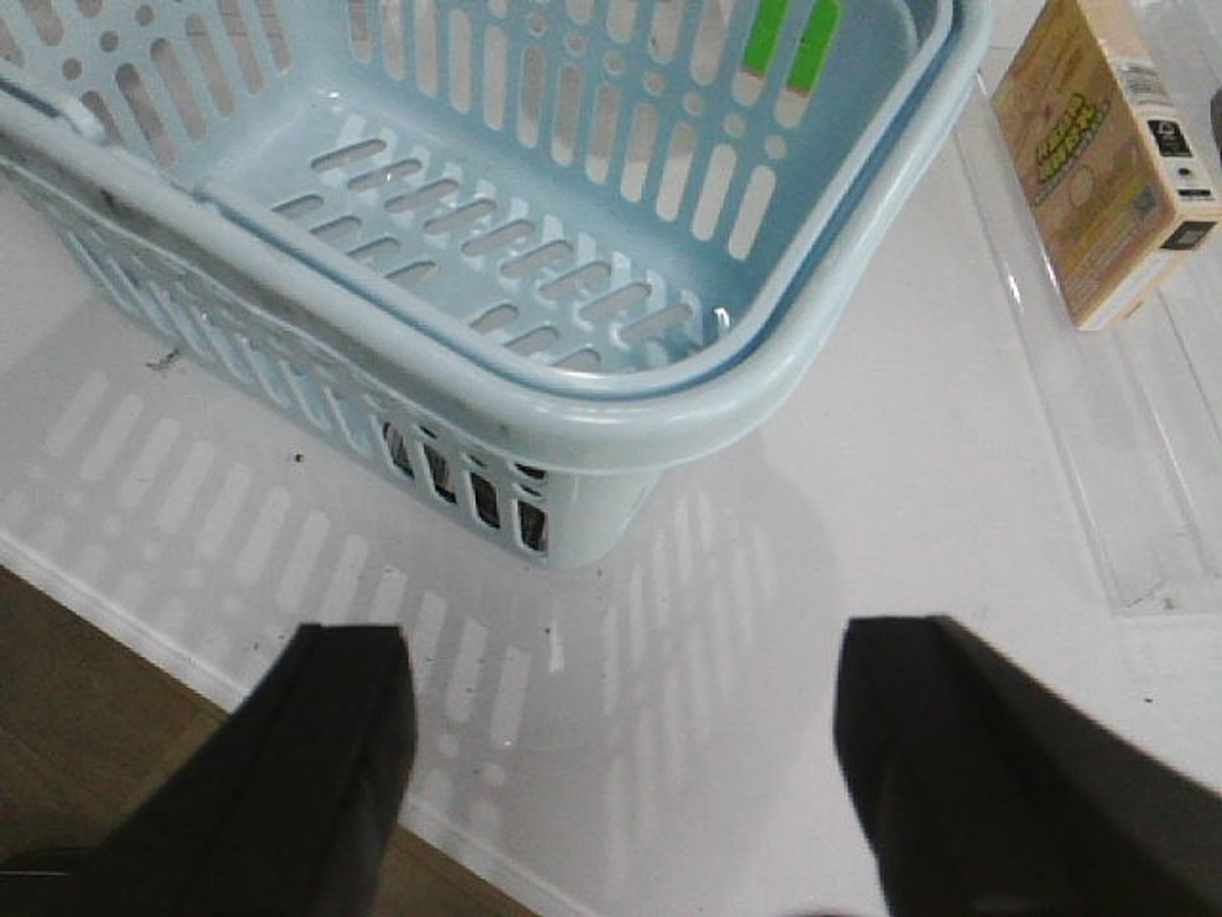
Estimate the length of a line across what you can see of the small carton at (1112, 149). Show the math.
True size ≈ 8.6 cm
Edges: (1022, 185), (1180, 122)
Apparent size = sqrt((1180 - 1022)^2 + (185 - 122)^2) = 170 px
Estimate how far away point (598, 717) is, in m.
0.353
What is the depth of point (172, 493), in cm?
37.7
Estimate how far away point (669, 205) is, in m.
0.437
